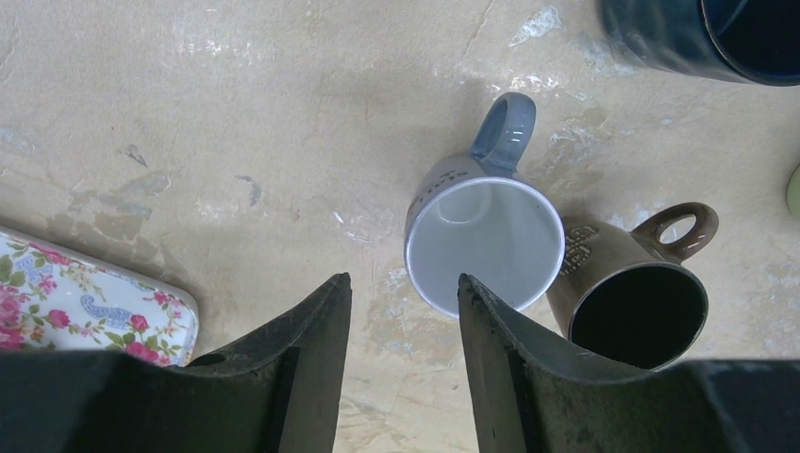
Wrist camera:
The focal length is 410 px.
Which of these is nearer to the robot's fingertips: the dark mug near [707, 32] or the floral tray near [78, 304]?
[A] the dark mug
[B] the floral tray
A
